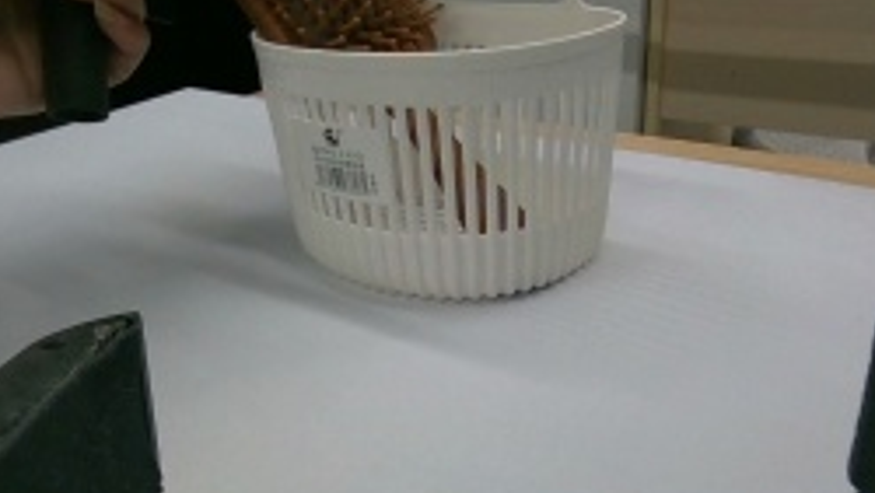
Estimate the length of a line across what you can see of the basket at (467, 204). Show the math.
Actual span ≈ 14.2 cm
Opposite edges: (274, 130), (620, 57)
Span in pixels = √((620 − 274)² + (130 − 57)²) = 354 px
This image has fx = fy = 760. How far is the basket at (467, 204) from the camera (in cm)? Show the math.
Depth = focal length × actual span / span in pixels = 760 × 14.2 / 354 = 30.5 cm
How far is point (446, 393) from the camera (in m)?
0.259
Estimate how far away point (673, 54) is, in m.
1.437
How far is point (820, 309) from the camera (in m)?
0.291
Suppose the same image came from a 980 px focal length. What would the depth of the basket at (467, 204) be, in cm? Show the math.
Depth = focal length × actual span / span in pixels = 980 × 14.2 / 354 = 39.3 cm
